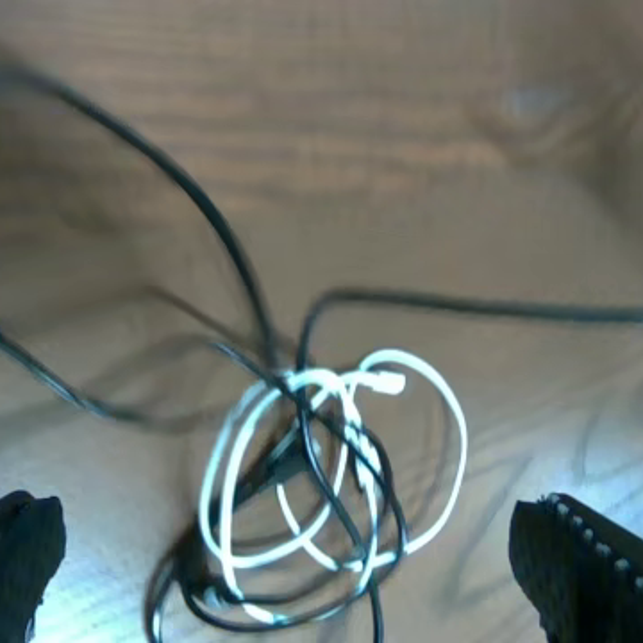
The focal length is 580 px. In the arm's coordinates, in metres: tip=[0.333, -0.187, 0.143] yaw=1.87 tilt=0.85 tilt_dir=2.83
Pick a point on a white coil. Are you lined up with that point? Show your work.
White coil: at (331, 468)
Going straight down, the gripper lands at: (71, 476)
Offset right in the picture ≈ 0.122 m
Offset up in the picture ≈ 0.001 m
Picture right, in the arm's axes = (cos(yaw), sin(yaw)) = (cos(1.87), sin(1.87)) = (-0.295, 0.956)
Picture up, in the arm's axes = (-sin(yaw), cos(yaw)) = (-0.956, -0.295)
Move = offset right * picture right + offset up * picture up = 0.122 * (-0.295, 0.956) + 0.001 * (-0.956, -0.295) = (-0.037, 0.116) m
Target = tip + move = (0.333, -0.187) + (-0.037, 0.116) = (0.296, -0.071) m
Distance to move = sqrt((-0.037)^2 + 0.116^2) = 0.122 m
Lined up (within 0.02 m)? 0.122 >= 0.02, so no
